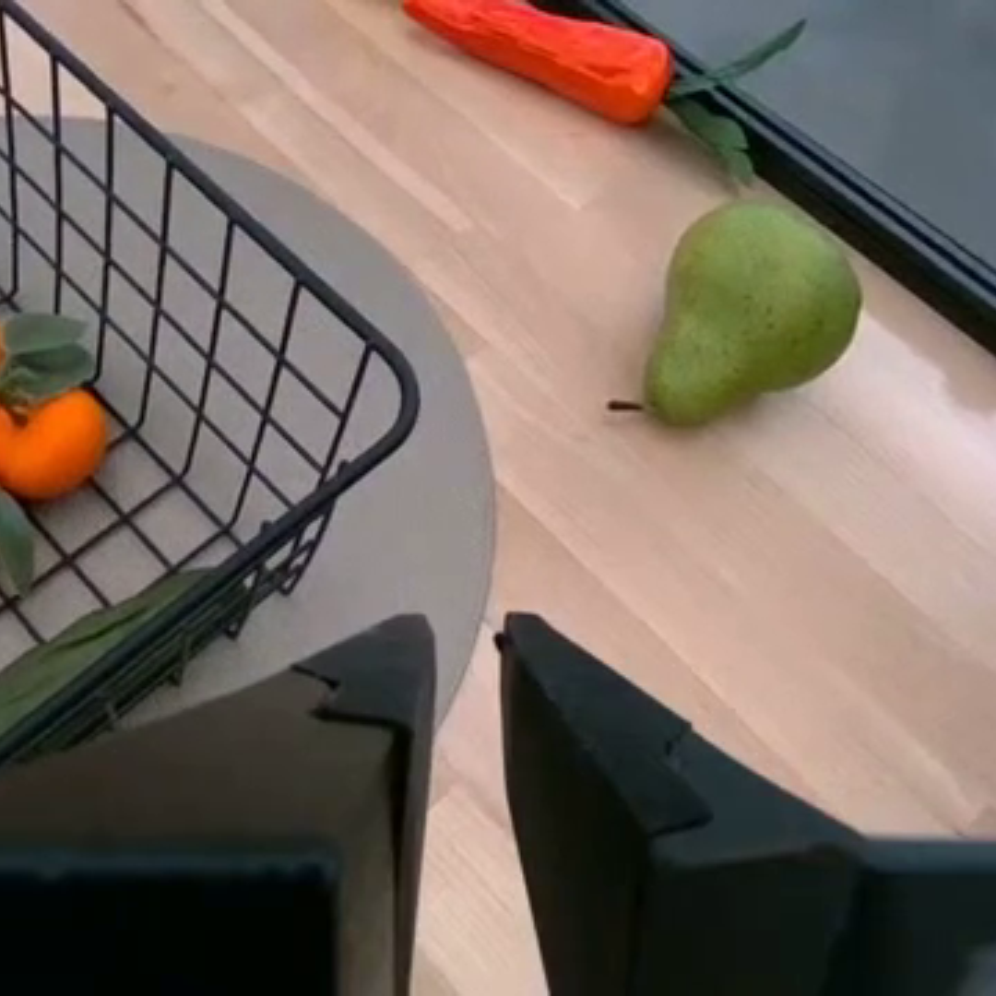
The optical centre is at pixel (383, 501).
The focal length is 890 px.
The green pear's position minus the fingertip position, in camera axes x right, y down, z forward, units of cm: what is it?
14.6, -11.0, 25.5
